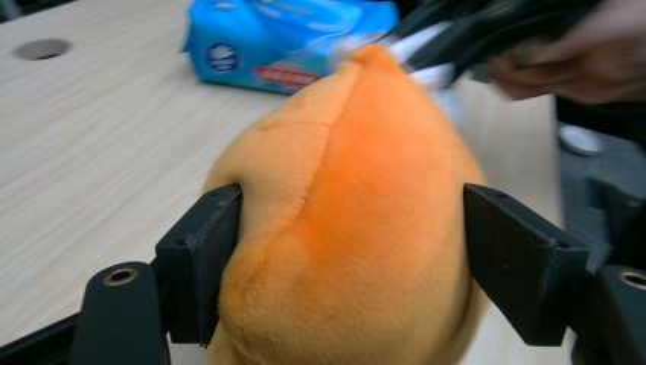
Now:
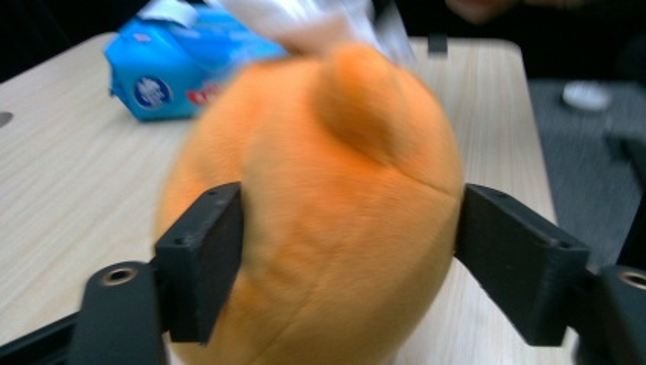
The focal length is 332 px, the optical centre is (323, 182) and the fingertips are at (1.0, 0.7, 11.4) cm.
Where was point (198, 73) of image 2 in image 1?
[272, 53]
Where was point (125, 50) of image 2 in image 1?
[207, 13]
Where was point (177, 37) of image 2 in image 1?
[259, 11]
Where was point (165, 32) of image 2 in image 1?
[248, 4]
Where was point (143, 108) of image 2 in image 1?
[209, 70]
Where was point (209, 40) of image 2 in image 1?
[289, 22]
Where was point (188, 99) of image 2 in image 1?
[254, 73]
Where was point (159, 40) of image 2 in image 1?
[241, 10]
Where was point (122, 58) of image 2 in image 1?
[203, 20]
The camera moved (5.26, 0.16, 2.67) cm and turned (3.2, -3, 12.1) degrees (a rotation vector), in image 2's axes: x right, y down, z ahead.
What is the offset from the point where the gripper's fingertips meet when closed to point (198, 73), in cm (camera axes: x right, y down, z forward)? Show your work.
In image 1: (272, 53)
Lens distortion: small
Corrected for the turn = (272, 53) rotated by (-3.2, 3, -12.1) degrees = (267, 86)
Disparity in x = 267 − 198 = 69 px
Pixels from centre = 267 − 323 = -56 px
Depth = (focal length × move right − pixels from centre × move ahead) ÷ disparity = (332 × 5.26 − (-56) × 2.67) ÷ 69 = (1746.32 − (-149.52)) ÷ 69 = 1895.84 ÷ 69 = 27.5 cm
Right of the camera = (x − centre x) × depth ÷ focal length = (198 − 323) × 27.5 ÷ 332 = -10.4 cm
Down from the camera = (y − centre y) × depth ÷ focal length = (73 − 182) × 27.5 ÷ 332 = -9.0 cm
From the fingertips = (right, down, depth) − fingertips = (-10.4, -9.0, 27.5) − (1.0, 0.7, 11.4) = (-11.4, -9.7, 16.1) cm
Between the fingers? no
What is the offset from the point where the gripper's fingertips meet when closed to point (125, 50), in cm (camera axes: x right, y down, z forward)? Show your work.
In image 1: (207, 13)
Lens distortion: small
Corrected for the turn = (207, 13) rotated by (-3.2, 3, -12.1) degrees = (199, 63)
Disparity in x = 199 − 125 = 74 px
Pixels from centre = 199 − 323 = -124 px
Depth = (focal length × move right − pixels from centre × move ahead) ÷ disparity = (332 × 5.26 − (-124) × 2.67) ÷ 74 = (1746.32 − (-331.08)) ÷ 74 = 2077.4 ÷ 74 = 28.1 cm
Right of the camera ≈ -16.9 cm
Down from the camera ≈ -11.3 cm
From the fingertips = (right, down, depth) − fingertips = (-16.9, -11.3, 28.1) − (1.0, 0.7, 11.4) = (-17.9, -12.0, 16.7) cm
Between the fingers? no
